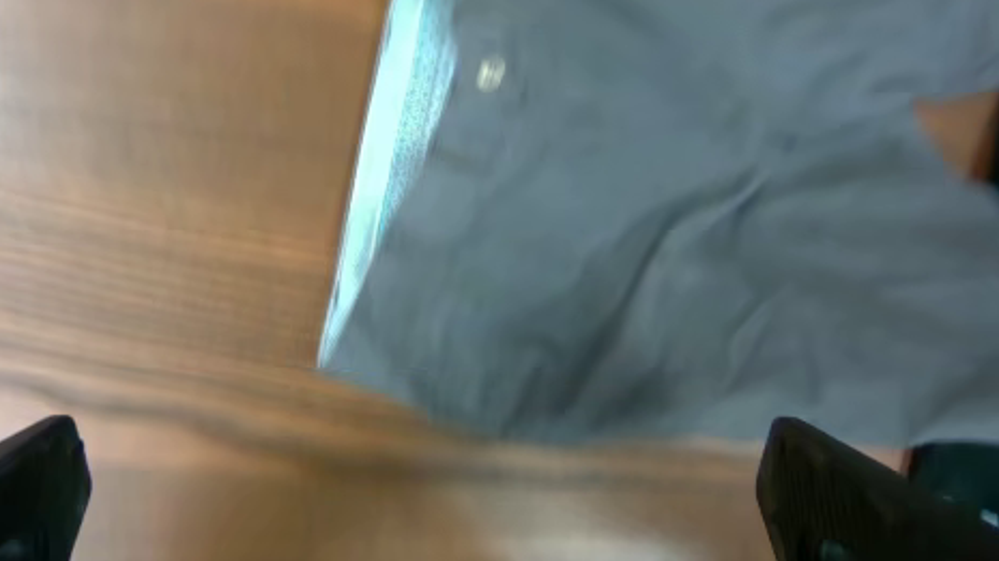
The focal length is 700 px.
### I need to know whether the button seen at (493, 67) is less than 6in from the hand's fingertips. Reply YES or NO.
NO

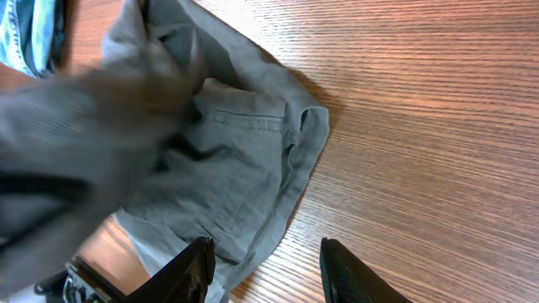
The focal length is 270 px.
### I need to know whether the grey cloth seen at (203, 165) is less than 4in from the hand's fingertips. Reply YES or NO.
NO

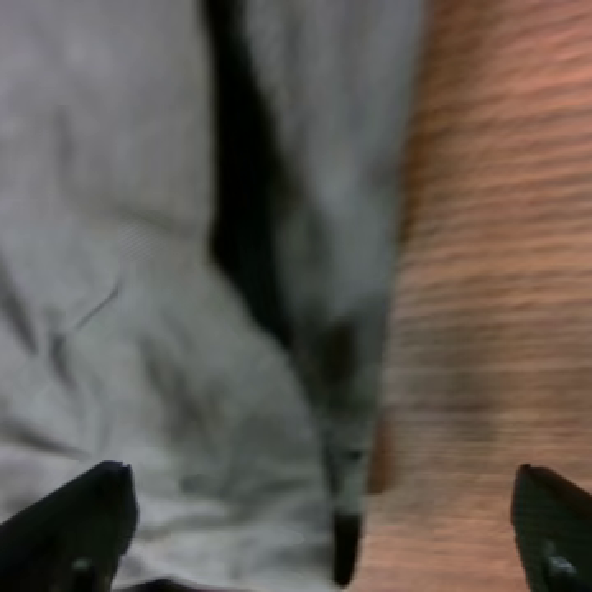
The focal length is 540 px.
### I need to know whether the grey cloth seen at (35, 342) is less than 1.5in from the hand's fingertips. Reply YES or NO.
NO

